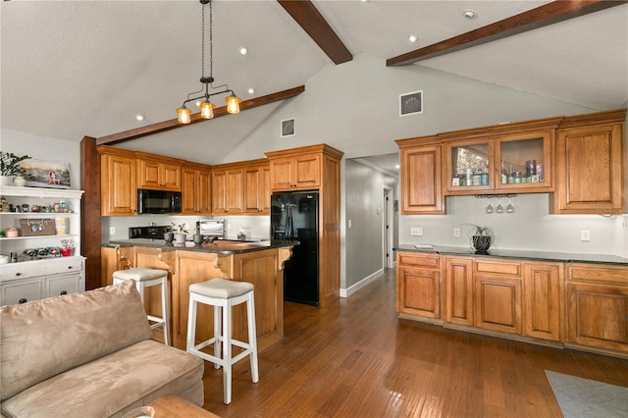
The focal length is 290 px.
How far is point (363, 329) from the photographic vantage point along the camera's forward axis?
355cm

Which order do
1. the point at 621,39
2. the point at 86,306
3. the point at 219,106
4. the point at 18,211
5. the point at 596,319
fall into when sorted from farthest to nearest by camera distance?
1. the point at 219,106
2. the point at 18,211
3. the point at 596,319
4. the point at 621,39
5. the point at 86,306

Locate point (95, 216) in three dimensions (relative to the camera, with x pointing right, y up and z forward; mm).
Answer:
(-3344, -113, 4422)

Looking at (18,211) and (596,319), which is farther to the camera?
(18,211)

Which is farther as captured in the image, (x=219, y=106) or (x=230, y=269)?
(x=219, y=106)

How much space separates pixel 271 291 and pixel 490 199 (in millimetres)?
3028

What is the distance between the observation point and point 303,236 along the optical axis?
4543 millimetres

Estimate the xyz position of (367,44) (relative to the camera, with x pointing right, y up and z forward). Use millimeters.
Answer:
(774, 2379, 4180)

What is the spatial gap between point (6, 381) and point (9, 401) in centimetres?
9

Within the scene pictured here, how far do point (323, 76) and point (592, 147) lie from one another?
12.8ft

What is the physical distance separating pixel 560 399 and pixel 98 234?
576 centimetres

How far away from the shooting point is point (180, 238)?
3227 millimetres

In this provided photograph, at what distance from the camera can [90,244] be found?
4340 millimetres

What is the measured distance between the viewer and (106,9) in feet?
8.99

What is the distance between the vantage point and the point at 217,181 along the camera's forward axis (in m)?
6.32

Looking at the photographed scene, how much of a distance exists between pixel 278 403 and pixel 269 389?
0.65 feet

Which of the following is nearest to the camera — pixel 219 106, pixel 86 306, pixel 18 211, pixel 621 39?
pixel 86 306

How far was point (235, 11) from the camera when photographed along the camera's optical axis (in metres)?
3.25

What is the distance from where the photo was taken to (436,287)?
3613 mm

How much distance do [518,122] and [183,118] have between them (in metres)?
3.67

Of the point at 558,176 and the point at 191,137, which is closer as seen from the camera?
the point at 558,176

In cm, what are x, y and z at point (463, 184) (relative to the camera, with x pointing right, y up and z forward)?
(189, 30, 365)

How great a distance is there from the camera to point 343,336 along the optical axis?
11.0 ft
